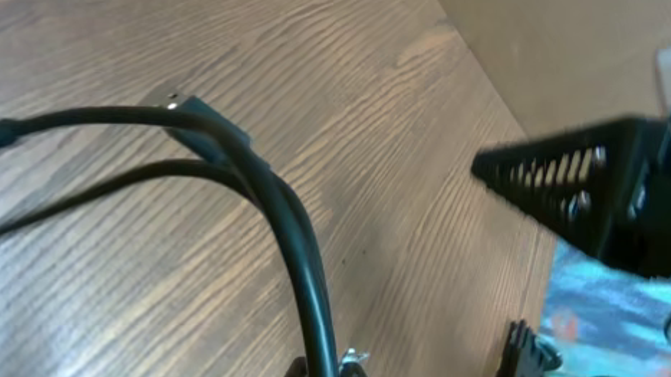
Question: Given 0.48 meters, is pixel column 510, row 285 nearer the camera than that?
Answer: no

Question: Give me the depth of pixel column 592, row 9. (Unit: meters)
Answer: 0.750 meters

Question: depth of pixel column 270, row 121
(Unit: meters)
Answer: 0.470 meters

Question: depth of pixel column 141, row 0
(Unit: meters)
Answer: 0.422 meters

